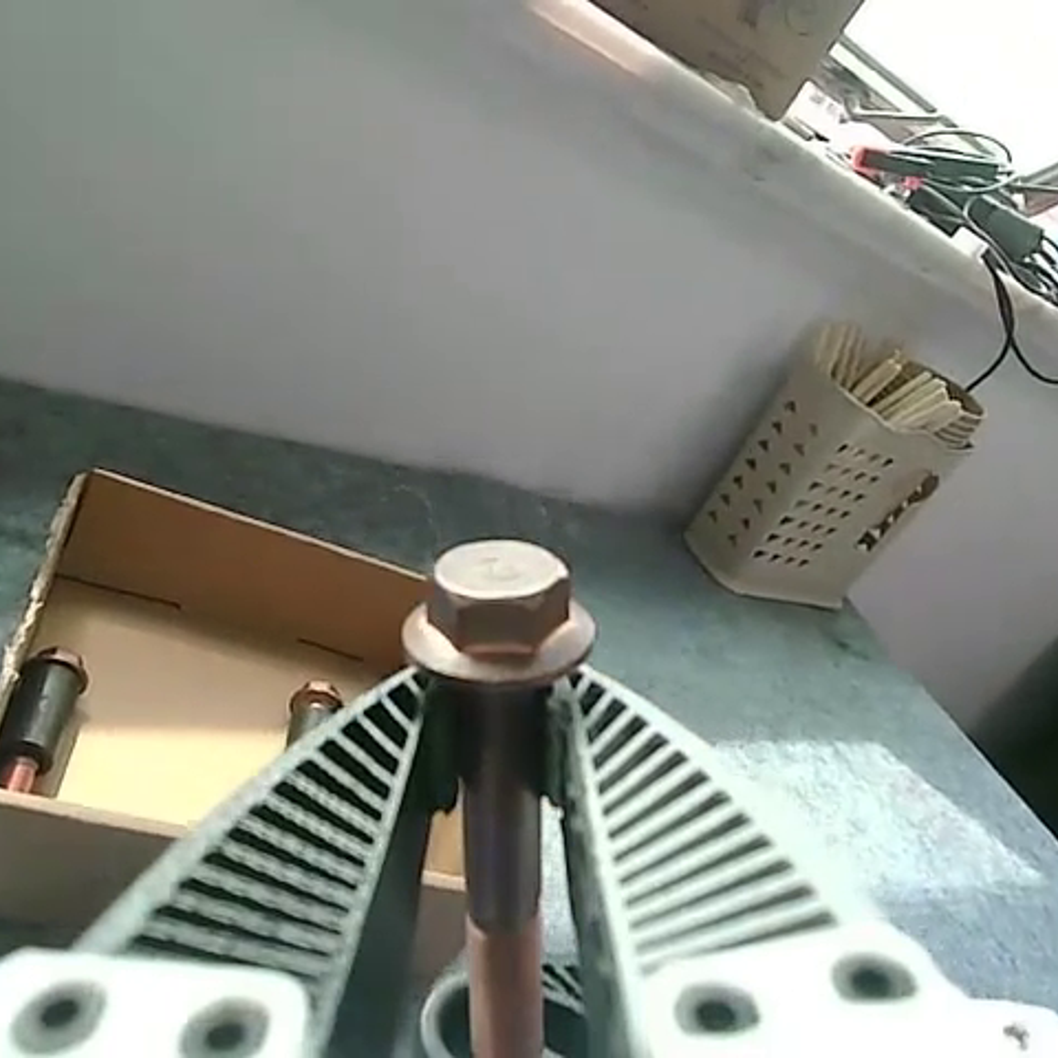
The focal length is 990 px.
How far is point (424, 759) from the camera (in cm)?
11.7
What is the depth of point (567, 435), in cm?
64.6
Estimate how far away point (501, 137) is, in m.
0.491
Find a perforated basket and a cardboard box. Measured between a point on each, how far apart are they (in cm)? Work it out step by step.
Perforated basket: pixel (821, 486), depth ≈ 66.4 cm
Cardboard box: pixel (199, 611), depth ≈ 40.3 cm
Gap in the image plane ≈ 33.2 cm
Depth gap = 66.4 - 40.3 = 26.1 cm
Total distance = √(gap in the image plane² + depth gap²) = √(33.2² + 26.1²) = 42.2 cm
